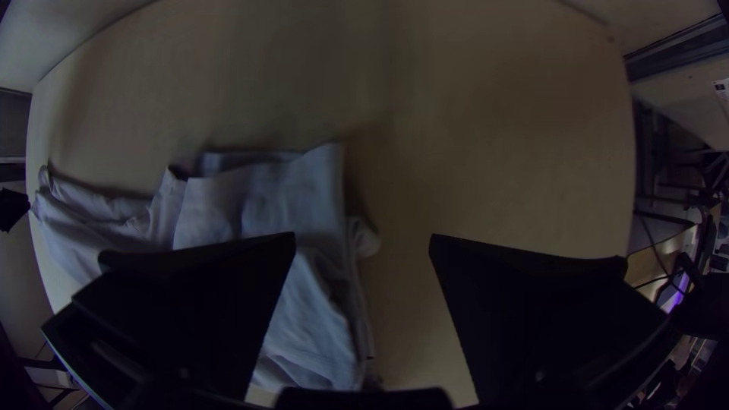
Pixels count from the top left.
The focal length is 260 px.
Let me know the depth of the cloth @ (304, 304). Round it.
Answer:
Roughly 14 centimetres.
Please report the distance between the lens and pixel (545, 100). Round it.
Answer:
The camera is 18 centimetres from pixel (545, 100).
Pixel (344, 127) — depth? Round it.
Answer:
Roughly 18 centimetres.
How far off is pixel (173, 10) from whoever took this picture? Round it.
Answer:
That's 18 centimetres.
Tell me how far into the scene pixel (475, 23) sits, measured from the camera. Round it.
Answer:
18 centimetres, roughly.
